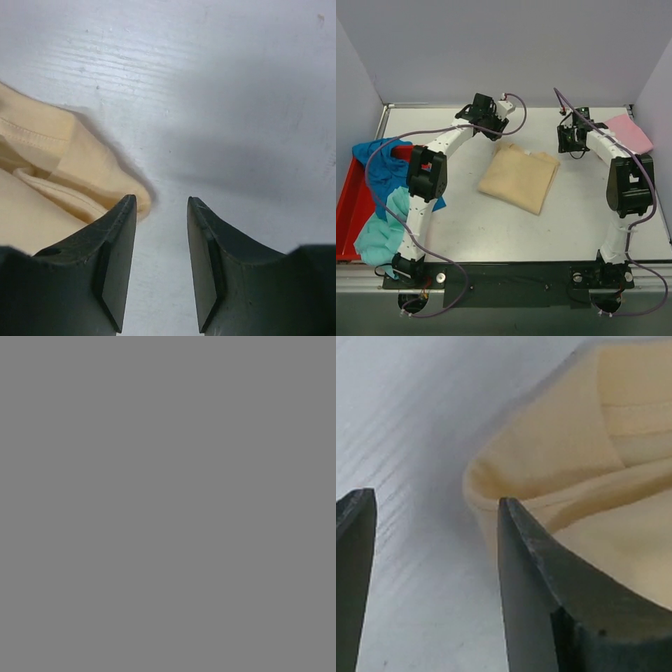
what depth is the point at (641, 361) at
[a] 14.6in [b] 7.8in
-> [b]
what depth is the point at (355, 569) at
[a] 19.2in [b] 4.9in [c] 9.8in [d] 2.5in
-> [b]
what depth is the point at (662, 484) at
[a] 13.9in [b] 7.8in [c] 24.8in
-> [b]
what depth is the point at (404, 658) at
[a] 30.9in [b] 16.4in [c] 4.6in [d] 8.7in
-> [d]
